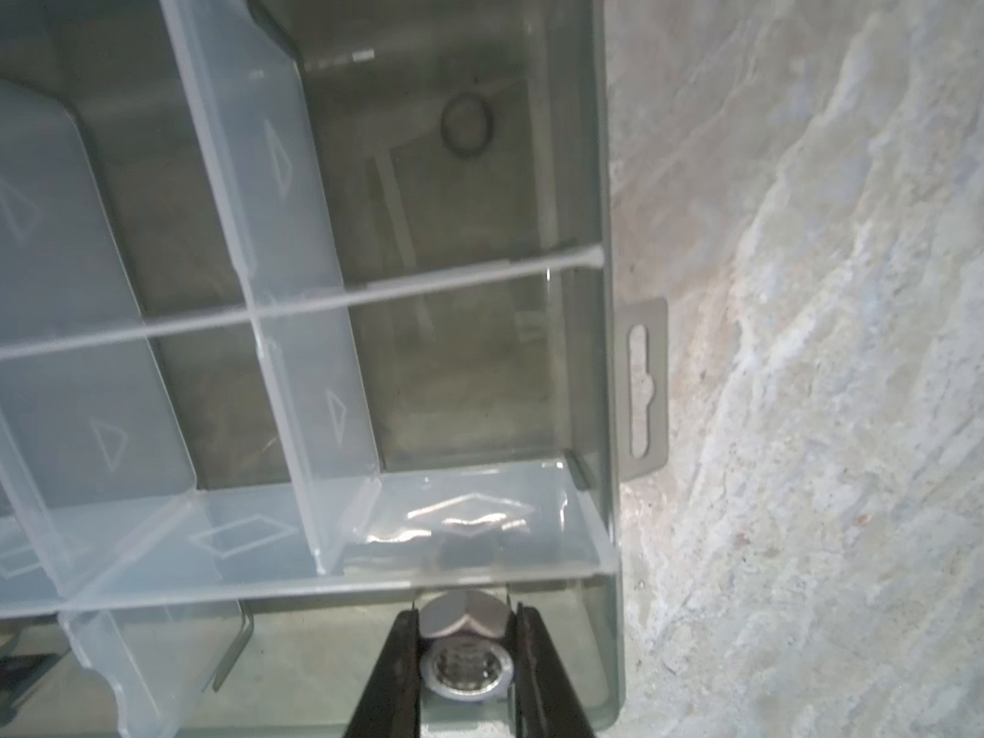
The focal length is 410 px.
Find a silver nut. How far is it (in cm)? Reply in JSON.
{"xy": [467, 611], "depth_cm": 8.6}
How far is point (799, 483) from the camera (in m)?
0.153
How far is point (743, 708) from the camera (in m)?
0.185
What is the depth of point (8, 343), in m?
0.103
